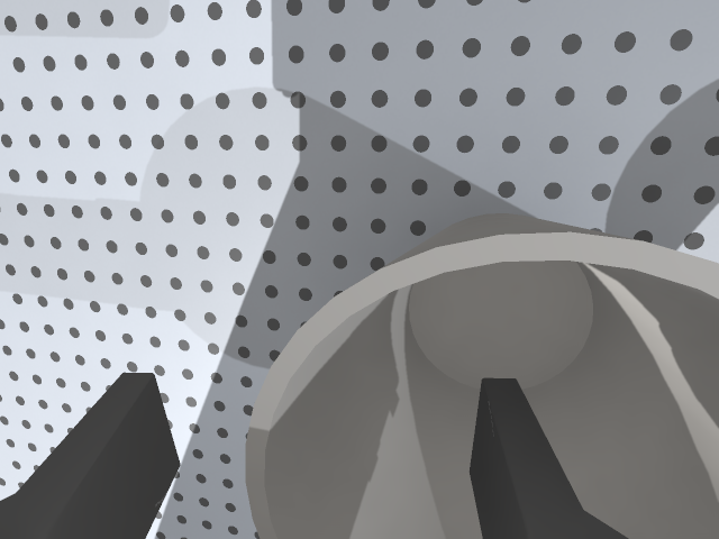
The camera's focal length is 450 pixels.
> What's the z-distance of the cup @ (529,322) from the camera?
Roughly 125mm
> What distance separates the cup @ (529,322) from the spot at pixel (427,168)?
Roughly 51mm
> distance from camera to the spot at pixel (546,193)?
Roughly 118mm
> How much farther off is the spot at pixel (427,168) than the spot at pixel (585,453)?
Roughly 20mm
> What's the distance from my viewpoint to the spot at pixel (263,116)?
Roughly 129mm
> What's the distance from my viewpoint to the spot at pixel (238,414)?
Roughly 163mm
